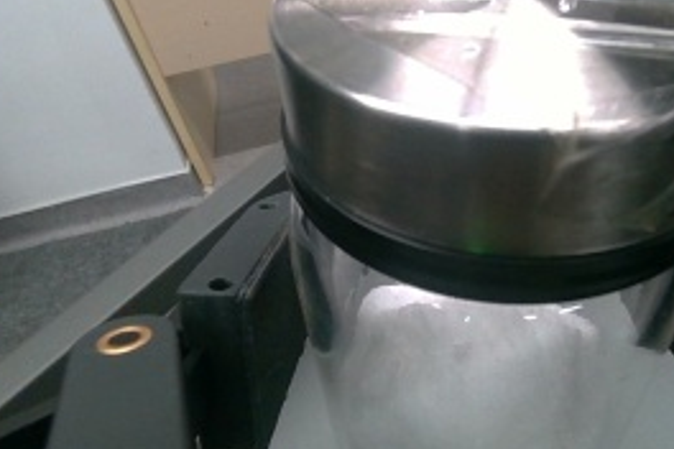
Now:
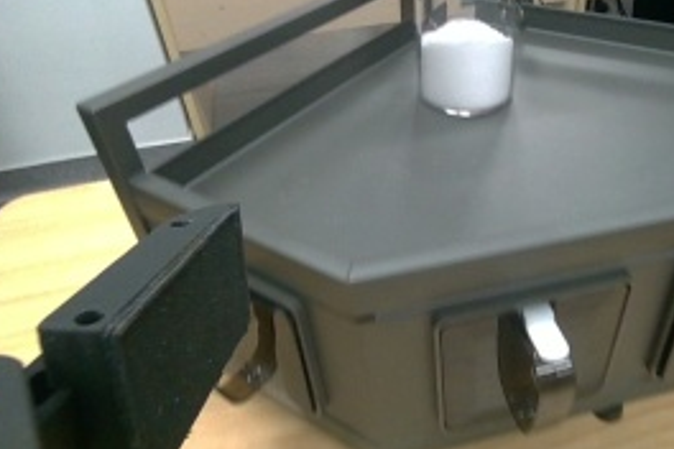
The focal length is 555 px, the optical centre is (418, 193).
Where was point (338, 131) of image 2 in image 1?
out of view
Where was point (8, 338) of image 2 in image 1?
out of view
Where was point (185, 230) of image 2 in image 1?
on the gripper
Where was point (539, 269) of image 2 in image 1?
out of view
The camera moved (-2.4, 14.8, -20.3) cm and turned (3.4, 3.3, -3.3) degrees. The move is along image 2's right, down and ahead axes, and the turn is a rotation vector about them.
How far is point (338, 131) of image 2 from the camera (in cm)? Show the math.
Same point in image 1: out of view, so can't triangulate
Estimated depth ≈ 31.3 cm
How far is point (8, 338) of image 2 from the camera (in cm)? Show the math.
Same point in image 1: out of view, so can't triangulate
Estimated depth ≈ 32.0 cm
